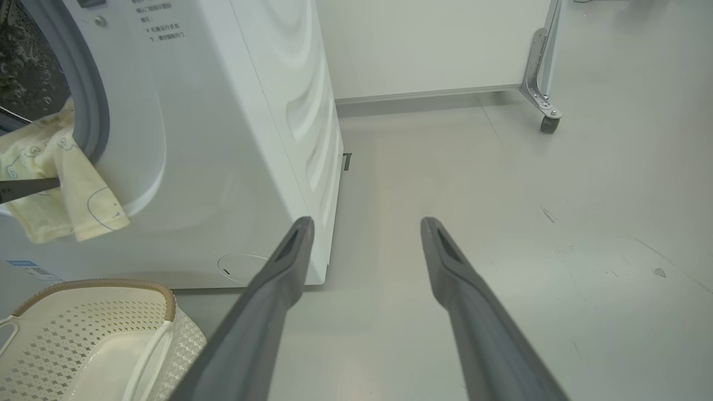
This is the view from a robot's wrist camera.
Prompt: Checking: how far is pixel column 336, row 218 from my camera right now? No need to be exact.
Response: 64 cm.

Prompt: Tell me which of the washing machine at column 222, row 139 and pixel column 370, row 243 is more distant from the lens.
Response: Pixel column 370, row 243.

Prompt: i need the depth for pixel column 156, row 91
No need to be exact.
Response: 23 cm.

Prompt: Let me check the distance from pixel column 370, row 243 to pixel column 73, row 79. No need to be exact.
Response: 48 cm.

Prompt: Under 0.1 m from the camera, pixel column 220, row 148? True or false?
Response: False.

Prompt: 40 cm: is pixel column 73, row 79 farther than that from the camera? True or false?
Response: False.

